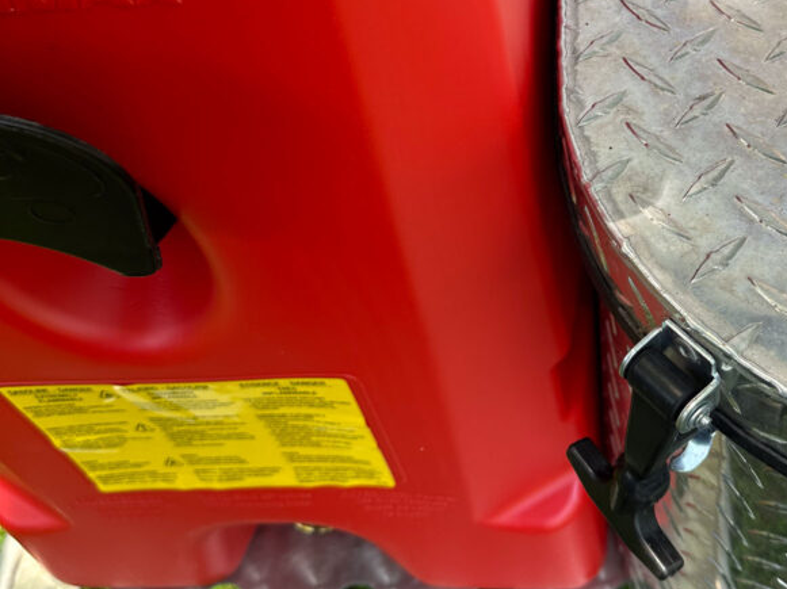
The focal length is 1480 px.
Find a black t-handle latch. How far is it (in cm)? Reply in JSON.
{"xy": [650, 442], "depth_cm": 64.1}
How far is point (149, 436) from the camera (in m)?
0.83
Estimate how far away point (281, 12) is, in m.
0.59
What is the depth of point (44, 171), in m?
0.63
